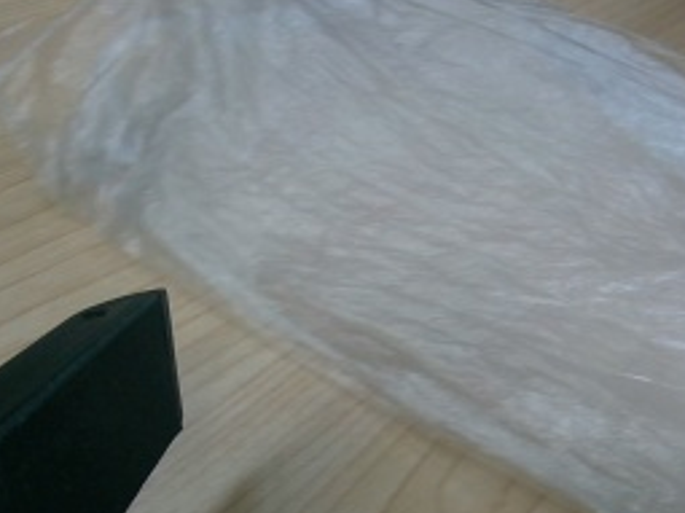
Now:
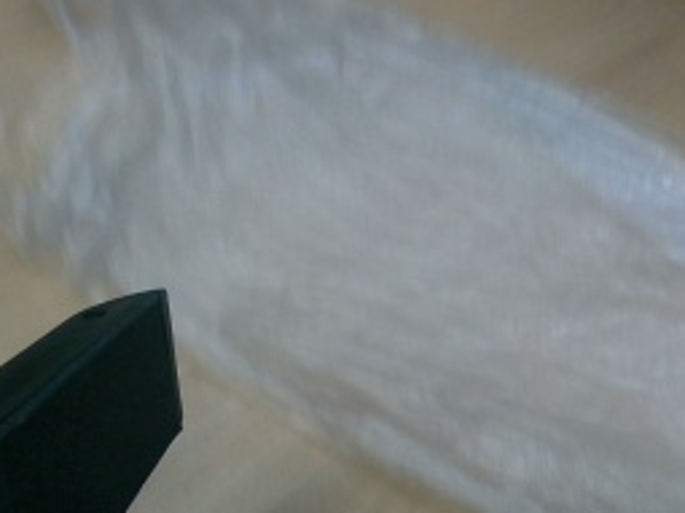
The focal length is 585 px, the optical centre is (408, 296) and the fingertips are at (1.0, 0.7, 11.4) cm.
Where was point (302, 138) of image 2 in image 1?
[338, 82]
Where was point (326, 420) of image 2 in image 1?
[363, 371]
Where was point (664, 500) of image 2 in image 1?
out of view
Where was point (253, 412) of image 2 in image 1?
[289, 361]
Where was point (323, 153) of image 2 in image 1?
[360, 98]
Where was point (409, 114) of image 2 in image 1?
[450, 58]
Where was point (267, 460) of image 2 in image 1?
[303, 411]
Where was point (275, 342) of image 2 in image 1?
[312, 290]
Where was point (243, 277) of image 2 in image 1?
[278, 223]
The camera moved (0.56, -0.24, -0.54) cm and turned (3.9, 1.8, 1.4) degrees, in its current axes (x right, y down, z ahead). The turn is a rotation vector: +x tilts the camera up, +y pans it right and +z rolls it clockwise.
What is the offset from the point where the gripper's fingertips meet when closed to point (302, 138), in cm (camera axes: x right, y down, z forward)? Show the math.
Match in image 1: (338, 82)
Lens distortion: small
With the camera's turn undone = (338, 82) rotated by (-3.9, -1.8, -1.4) degrees = (316, 127)
Parallax in x = 316 - 302 = 14 px
Pixels from centre = 316 - 408 = -92 px
Depth = (focal length × move right - pixels from centre × move ahead) / parallax = (585 × 0.56 - (-92) × (-0.54)) / 14 = (327.6 - 49.68) / 14 = 277.92 / 14 = 19.9 cm
Right of the camera = (x - centre x) × depth / focal length = (302 - 408) × 19.9 / 585 = -3.6 cm
Down from the camera = (y - centre y) × depth / focal length = (138 - 296) × 19.9 / 585 = -5.4 cm
From the fingertips = (right, down, depth) - fingertips = (-3.6, -5.4, 19.9) - (1.0, 0.7, 11.4) = (-4.6, -6.1, 8.5) cm
If I closed now, would that point be between the fingertips? no
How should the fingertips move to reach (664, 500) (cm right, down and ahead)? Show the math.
Match in image 1: out of view, so can't triangulate
Depth by eye ≈ 12.0 cm
Right of the camera = (x - centre x) × depth / focal length = (664 - 408) × 12.0 / 585 = 5.3 cm
Down from the camera = (y - centre y) × depth / focal length = (500 - 296) × 12.0 / 585 = 4.2 cm
From the fingertips = (right, down, depth) - fingertips = (5.3, 4.2, 12.0) - (1.0, 0.7, 11.4) = (4.3, 3.5, 0.6) cm
If I closed now, would that point be between the fingertips? no
